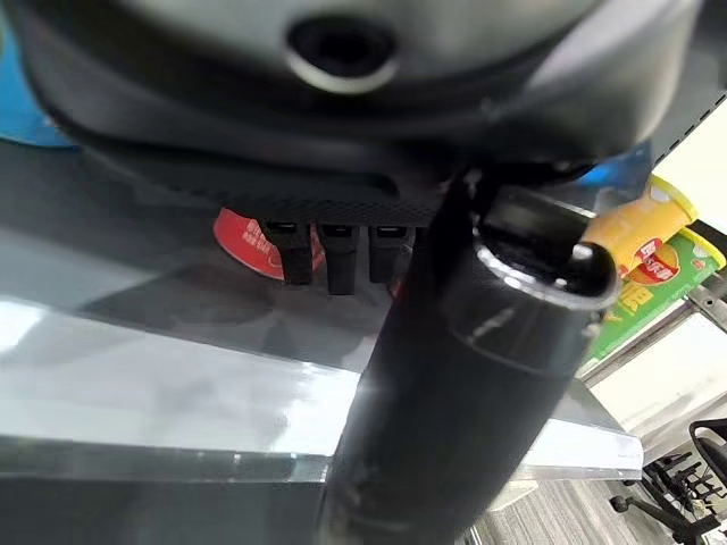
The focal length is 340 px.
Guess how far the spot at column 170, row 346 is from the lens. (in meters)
0.148
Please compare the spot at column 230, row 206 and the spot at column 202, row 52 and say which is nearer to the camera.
spot at column 202, row 52
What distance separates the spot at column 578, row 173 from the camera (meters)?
0.056
